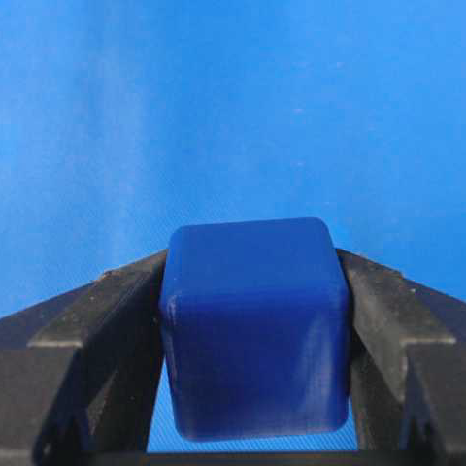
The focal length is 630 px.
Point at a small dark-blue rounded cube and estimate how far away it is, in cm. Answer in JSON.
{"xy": [256, 331], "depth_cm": 11.7}
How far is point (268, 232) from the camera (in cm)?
13.5
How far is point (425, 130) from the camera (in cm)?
25.1
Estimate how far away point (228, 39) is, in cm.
26.4
